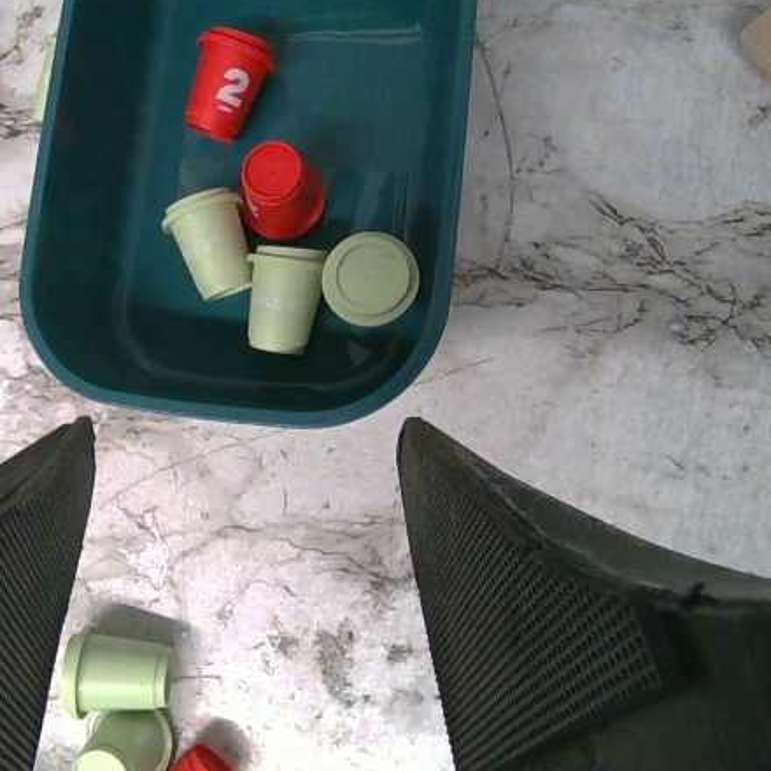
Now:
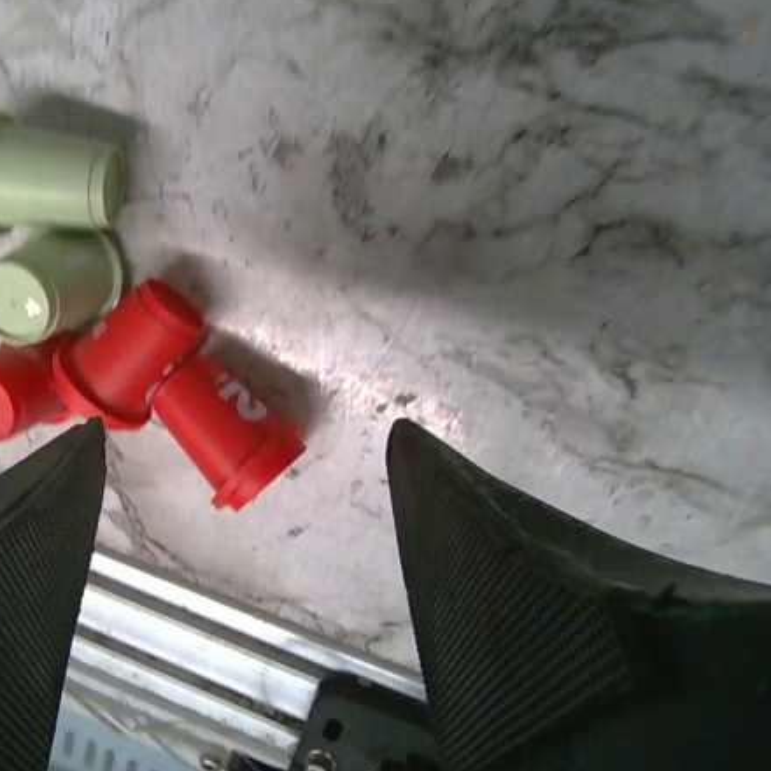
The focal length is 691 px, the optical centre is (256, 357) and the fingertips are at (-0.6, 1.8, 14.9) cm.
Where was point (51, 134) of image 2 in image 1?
[128, 642]
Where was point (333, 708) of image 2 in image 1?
out of view
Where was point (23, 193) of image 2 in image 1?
[108, 689]
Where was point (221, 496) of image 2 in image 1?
out of view
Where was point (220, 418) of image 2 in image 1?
out of view
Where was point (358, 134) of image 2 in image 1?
[334, 631]
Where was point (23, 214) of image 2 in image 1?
[106, 703]
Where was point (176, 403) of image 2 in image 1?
out of view
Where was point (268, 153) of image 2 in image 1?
[275, 645]
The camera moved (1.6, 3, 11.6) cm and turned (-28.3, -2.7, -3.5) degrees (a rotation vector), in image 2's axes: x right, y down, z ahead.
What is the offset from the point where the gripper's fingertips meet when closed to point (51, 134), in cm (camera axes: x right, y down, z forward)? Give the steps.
Same point in image 1: (128, 642)
Lens distortion: small
Corrected for the turn = (128, 642) rotated by (28.3, 2.7, 3.5) degrees = (164, 279)
Parallax in y = 279 - 134 = 145 px
Pixels from centre = 279 - 357 = -78 px
Depth = (focal length × move down - pixels from centre × move ahead) / parallax = (691 × 3 - (-78) × 11.6) / 145 = (2073 - (-904.8)) / 145 = 2977.8 / 145 = 20.5 cm
Right of the camera = (x - centre x) × depth / focal length = (51 - 256) × 20.5 / 691 = -6.1 cm
Down from the camera = (y - centre y) × depth / focal length = (134 - 357) × 20.5 / 691 = -6.6 cm
Offset = (right, down, depth) - fingertips = (-6.1, -6.6, 20.5) - (-0.6, 1.8, 14.9) = (-5.5, -8.4, 5.6) cm
Is that point where the fingertips would close? no
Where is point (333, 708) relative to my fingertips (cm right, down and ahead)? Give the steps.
Same point in image 1: out of view, so can't triangulate
Depth by eye ≈ 25.1 cm
Right of the camera ≈ 2.9 cm
Down from the camera ≈ 12.9 cm
Offset = (right, down, depth) - fingertips = (2.9, 12.9, 25.1) - (-0.6, 1.8, 14.9) = (3.5, 11.1, 10.2) cm
Is that point where the fingertips would close? no
